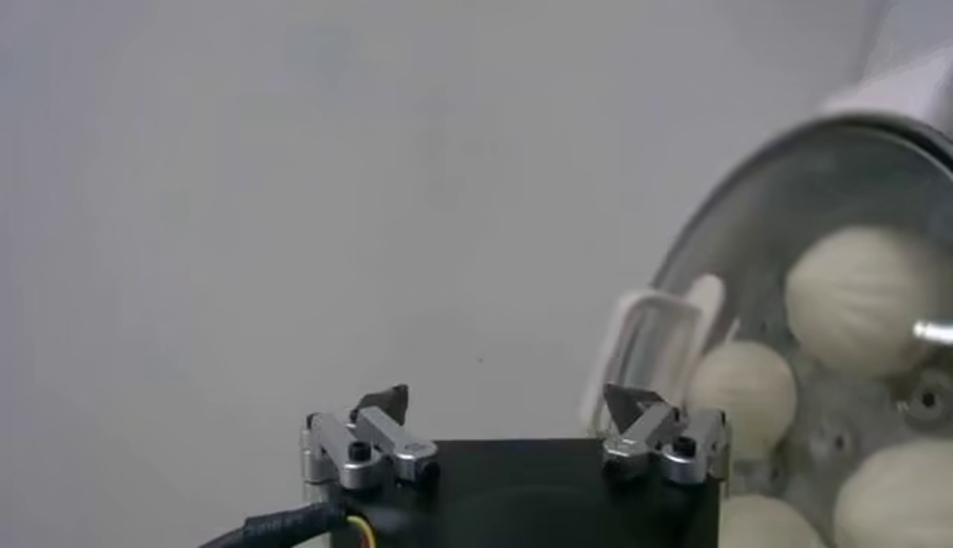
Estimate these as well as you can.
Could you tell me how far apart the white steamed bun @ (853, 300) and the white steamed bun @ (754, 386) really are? 8.1 centimeters
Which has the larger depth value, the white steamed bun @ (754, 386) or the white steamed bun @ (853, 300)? the white steamed bun @ (754, 386)
